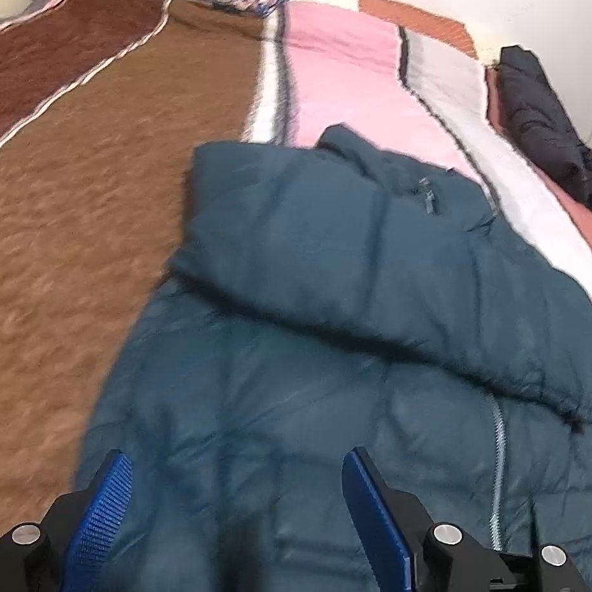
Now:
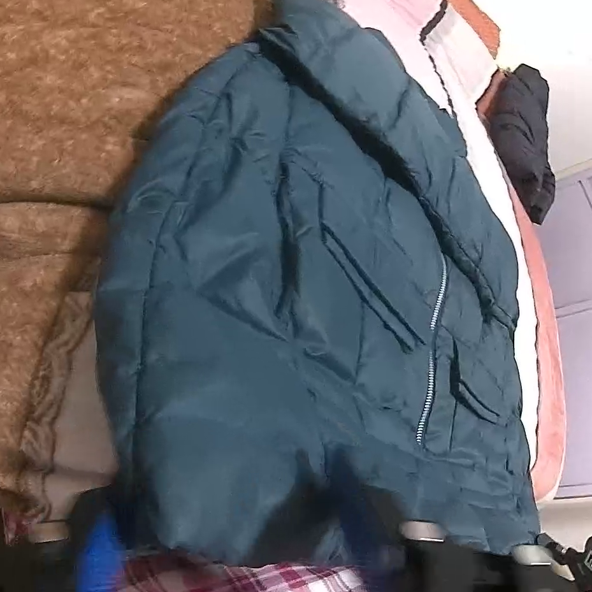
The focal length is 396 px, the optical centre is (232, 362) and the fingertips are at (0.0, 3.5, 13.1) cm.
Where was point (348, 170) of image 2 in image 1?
[321, 407]
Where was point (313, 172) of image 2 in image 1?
[266, 451]
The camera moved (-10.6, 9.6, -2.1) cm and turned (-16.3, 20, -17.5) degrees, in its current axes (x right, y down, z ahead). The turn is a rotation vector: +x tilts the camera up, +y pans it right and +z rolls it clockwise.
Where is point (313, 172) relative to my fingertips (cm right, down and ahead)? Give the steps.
Same point in image 1: (266, 451)
Lens distortion: large, but it mostly cancels out here
Without the rotation = (266, 451) rotated by (16.3, -20, 17.5) degrees = (115, 323)
Shift in x = 115 − 313 = -198 px
Pixels from centre = 115 − 232 = -117 px
Depth = (focal length × move right − pixels from centre × move ahead) ÷ shift = (396 × (-10.6) − (-117) × (-2.1)) ÷ (-198) = (-4197.6 − 245.7) ÷ (-198) = -4443.3 ÷ (-198) = 22.4 cm
Right of the camera ≈ 5.1 cm
Down from the camera ≈ -11.9 cm
From the fingertips = (right, down, depth) − fingertips = (5.1, -11.9, 22.4) − (0.0, 3.5, 13.1) = (5.1, -15.4, 9.3) cm
Would closing now pinch that exact spot? no
